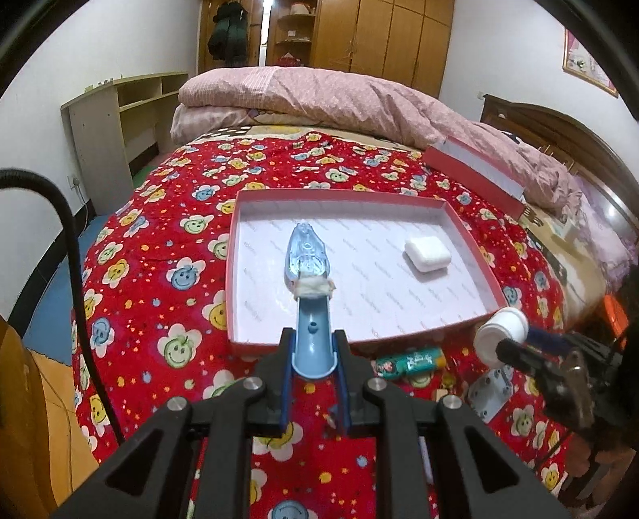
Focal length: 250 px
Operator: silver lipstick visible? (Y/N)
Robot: N.
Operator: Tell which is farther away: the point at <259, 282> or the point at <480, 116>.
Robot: Of the point at <259, 282> and the point at <480, 116>, the camera is farther from the point at <480, 116>.
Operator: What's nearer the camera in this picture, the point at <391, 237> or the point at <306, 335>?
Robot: Between the point at <391, 237> and the point at <306, 335>, the one closer to the camera is the point at <306, 335>.
